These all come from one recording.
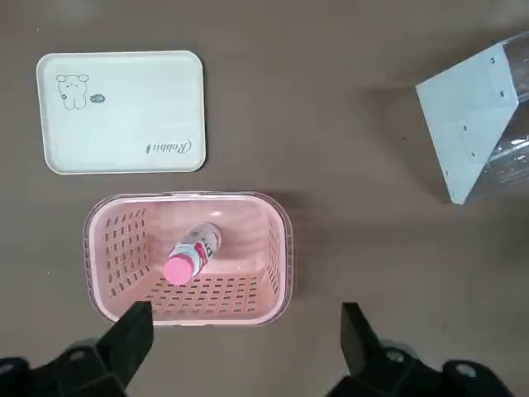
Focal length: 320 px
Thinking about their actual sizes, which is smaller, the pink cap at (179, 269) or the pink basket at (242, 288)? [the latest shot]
pink cap
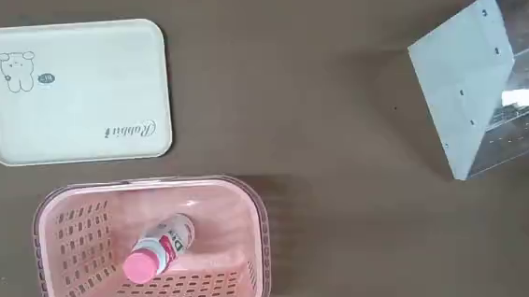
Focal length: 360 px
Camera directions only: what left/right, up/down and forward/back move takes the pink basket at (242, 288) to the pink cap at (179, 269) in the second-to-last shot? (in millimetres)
left 77 / up 65 / back 143
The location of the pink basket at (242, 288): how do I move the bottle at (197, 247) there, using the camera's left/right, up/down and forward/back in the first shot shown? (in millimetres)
right 62 / down 88 / forward 96
